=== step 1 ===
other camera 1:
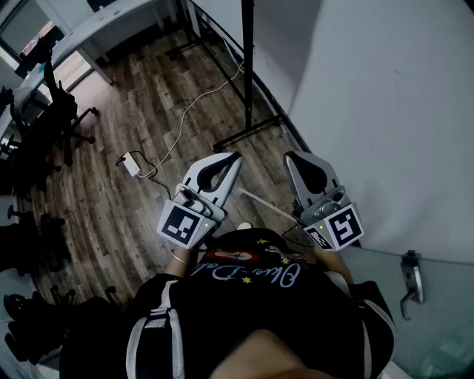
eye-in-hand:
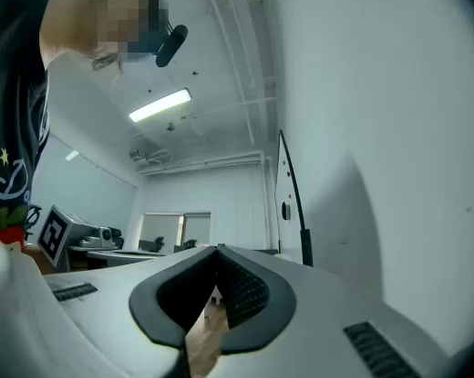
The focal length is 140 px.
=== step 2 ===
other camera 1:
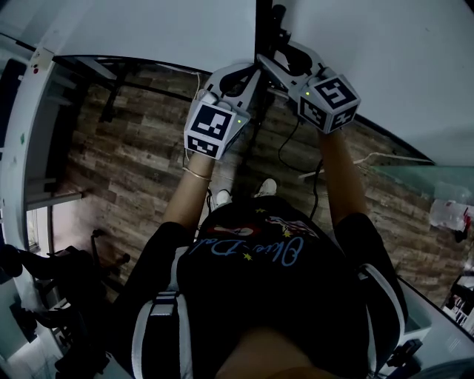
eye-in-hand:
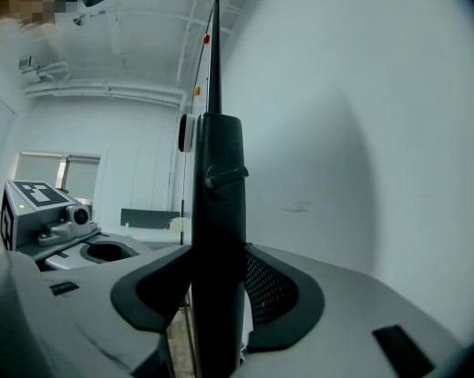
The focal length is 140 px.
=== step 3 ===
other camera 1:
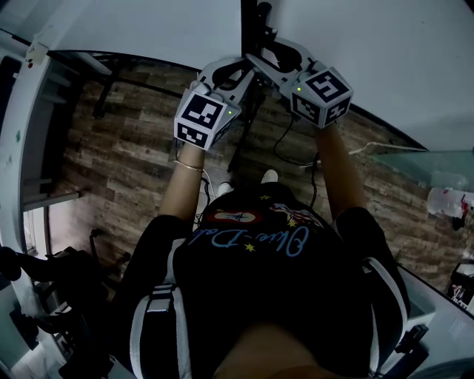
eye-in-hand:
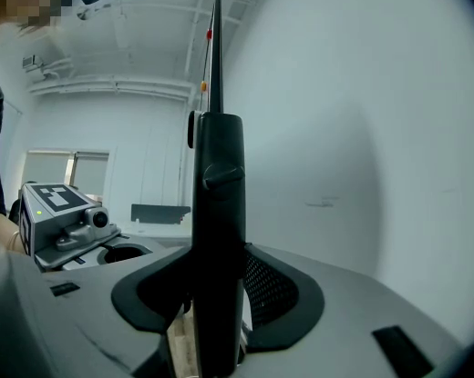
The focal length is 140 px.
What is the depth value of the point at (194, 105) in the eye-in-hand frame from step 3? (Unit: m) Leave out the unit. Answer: 1.92
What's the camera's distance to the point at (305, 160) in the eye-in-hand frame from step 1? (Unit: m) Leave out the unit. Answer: 1.31
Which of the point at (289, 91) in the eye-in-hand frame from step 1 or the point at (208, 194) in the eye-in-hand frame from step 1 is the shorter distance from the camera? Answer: point at (289, 91) in the eye-in-hand frame from step 1
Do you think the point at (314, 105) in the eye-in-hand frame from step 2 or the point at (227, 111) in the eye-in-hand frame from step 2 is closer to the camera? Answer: point at (314, 105) in the eye-in-hand frame from step 2
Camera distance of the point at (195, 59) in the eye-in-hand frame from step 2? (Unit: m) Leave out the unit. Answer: 1.47
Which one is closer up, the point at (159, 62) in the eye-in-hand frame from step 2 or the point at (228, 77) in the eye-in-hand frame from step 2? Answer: point at (228, 77) in the eye-in-hand frame from step 2
